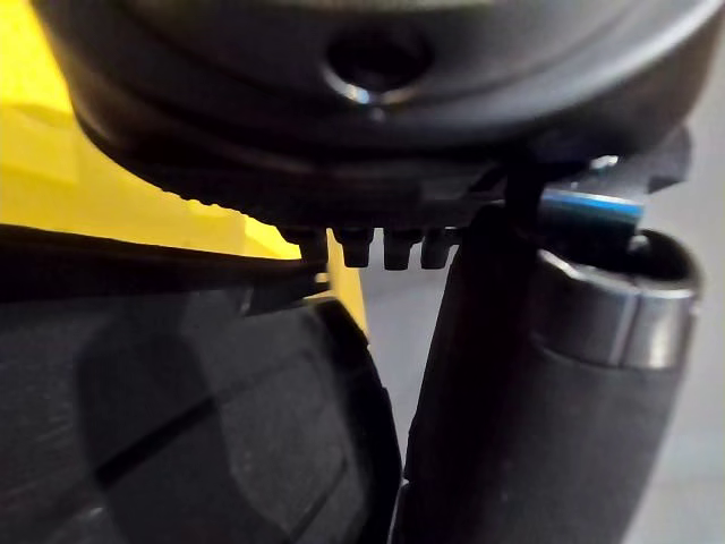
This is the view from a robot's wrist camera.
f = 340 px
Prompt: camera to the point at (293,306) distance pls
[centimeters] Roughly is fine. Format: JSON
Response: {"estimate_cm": 14}

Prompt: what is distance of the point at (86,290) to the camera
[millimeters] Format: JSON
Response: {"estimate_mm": 94}

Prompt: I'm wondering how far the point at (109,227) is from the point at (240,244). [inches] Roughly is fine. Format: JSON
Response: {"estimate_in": 2}

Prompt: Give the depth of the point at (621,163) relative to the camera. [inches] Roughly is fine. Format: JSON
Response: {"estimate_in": 2}

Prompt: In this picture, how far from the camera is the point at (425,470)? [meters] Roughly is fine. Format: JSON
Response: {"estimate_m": 0.07}

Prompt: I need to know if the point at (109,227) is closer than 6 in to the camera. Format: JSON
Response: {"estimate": true}

